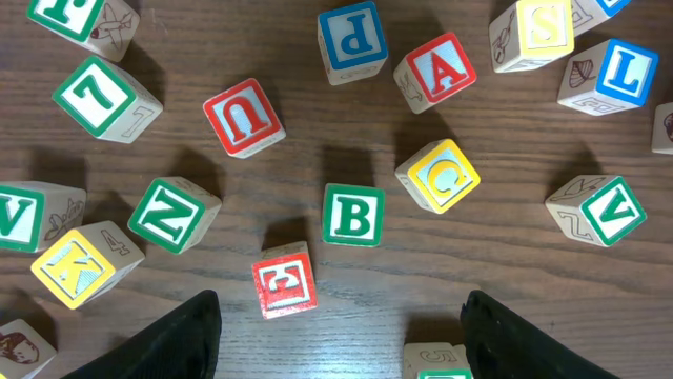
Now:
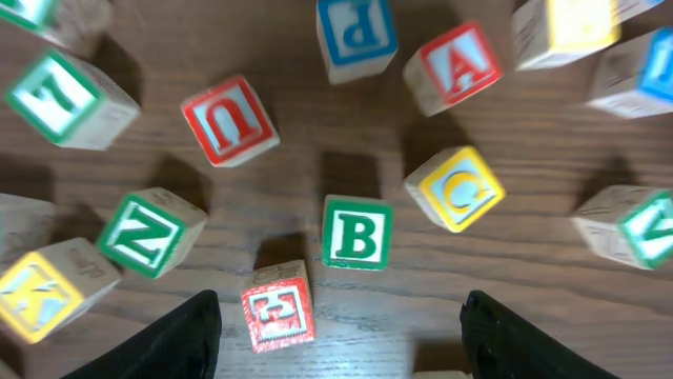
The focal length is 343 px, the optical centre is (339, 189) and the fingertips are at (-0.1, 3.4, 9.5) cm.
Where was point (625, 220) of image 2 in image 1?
[588, 204]
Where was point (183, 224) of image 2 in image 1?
[202, 206]
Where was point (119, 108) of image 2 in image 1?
[147, 107]
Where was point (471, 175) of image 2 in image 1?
[452, 163]
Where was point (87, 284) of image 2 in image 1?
[117, 259]
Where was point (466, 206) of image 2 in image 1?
[448, 191]
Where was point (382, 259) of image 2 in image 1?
[375, 236]
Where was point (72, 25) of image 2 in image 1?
[108, 36]
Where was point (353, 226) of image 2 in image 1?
[350, 208]
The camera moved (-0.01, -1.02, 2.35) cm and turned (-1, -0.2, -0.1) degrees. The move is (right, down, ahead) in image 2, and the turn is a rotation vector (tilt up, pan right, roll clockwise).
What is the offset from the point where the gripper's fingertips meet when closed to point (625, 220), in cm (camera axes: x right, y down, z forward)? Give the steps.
Match in image 1: (588, 204)
Lens distortion: small
With the camera's turn undone = (588, 204) rotated by (1, 0.2, 0.1) degrees = (590, 198)
Shift in x = 590 - 625 = -35 px
Pixels from centre = 590 - 339 = 251 px
Depth = (focal length × move right - pixels from centre × move ahead) / shift = (343 × (-0.01) - 251 × 2.35) / (-35) = (-3.43 - 589.85) / (-35) = -593.28 / (-35) = 17.0 cm
Right of the camera ≈ 14.4 cm
Down from the camera ≈ 1.5 cm
From the fingertips = (right, down, depth) - fingertips = (14.4, 1.5, 17.0) - (-0.1, 3.4, 9.5) = (14.5, -1.9, 7.5) cm
Would closing now pinch that exact spot? no
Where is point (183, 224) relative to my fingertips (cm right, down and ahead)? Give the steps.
Match in image 1: (202, 206)
Lens distortion: small
With the camera's turn undone = (202, 206) rotated by (1, 0.2, 0.1) degrees = (203, 200)
Shift in y = 200 - 224 = -24 px
Pixels from centre = 200 - 189 = 11 px
Depth = (focal length × move down - pixels from centre × move ahead) / shift = (343 × (-1.02) - 11 × 2.35) / (-24) = (-349.86 - 25.85) / (-24) = -375.71 / (-24) = 15.7 cm
Right of the camera = (x - centre x) × depth / focal length = (183 - 339) × 15.7 / 343 = -7.1 cm
Down from the camera = (y - centre y) × depth / focal length = (224 - 189) × 15.7 / 343 = 1.6 cm
From the fingertips = (right, down, depth) - fingertips = (-7.1, 1.6, 15.7) - (-0.1, 3.4, 9.5) = (-7.0, -1.8, 6.2) cm
Would closing now pinch that exact spot? no
